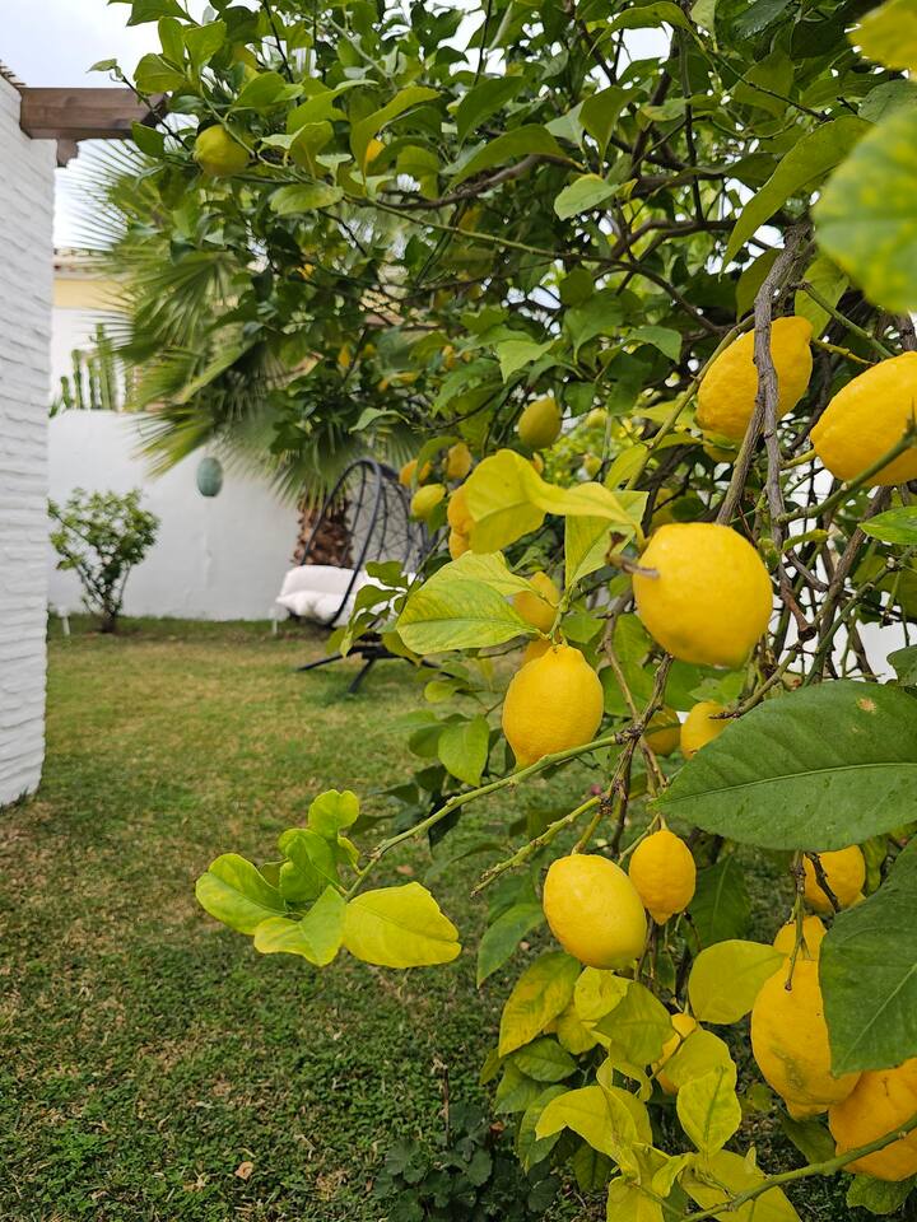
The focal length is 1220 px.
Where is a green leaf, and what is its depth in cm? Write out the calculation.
Pixel: (796, 175)
Endpoints: (724, 260), (860, 119)
Apparent size = √((860 - 724)² + (260 - 119)²) = 196 px
Physical size ≈ 10.8 cm
Depth = focal length × physical size / apparent size = 1220 × 10.8 / 196 = 67.2 cm
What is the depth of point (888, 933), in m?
0.592
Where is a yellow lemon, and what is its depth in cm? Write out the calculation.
Pixel: (796, 1041)
Endpoints: (781, 964), (813, 1115)
Apparent size = √((813 - 781)² + (1115 - 964)²) = 154 px
Physical size ≈ 8.5 cm
Depth = focal length × physical size / apparent size = 1220 × 8.5 / 154 = 67.3 cm
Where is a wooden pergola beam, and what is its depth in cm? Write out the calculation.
Pixel: (80, 115)
Endpoints: (19, 116), (154, 113)
Apparent size = √((154 - 19)² + (116 - 113)²) = 135 px
Physical size ≈ 37.4 cm
Depth = focal length × physical size / apparent size = 1220 × 37.4 / 135 = 338.0 cm
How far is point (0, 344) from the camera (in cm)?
348.7
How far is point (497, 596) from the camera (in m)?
0.715
